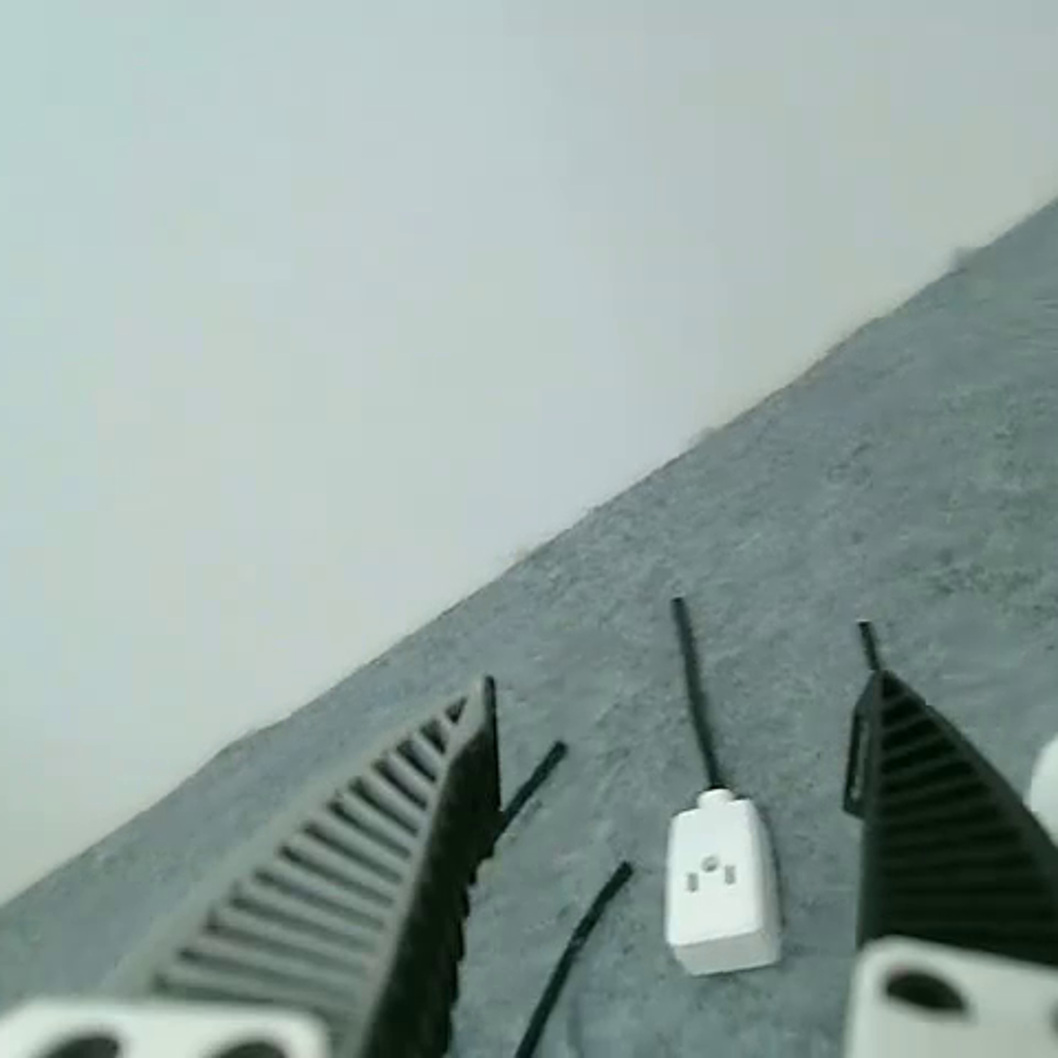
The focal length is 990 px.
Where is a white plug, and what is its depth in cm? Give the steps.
Location: (724, 898)
Edge pixels: (713, 789), (725, 970)
Size in the image = √((725 - 713)² + (970 - 789)²) = 181 px
Real size ≈ 5.7 cm
Depth = focal length × real size / size in the image = 990 × 5.7 / 181 = 31.2 cm
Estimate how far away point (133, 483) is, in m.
0.46
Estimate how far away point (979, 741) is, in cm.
31.8
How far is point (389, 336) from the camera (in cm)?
48.1
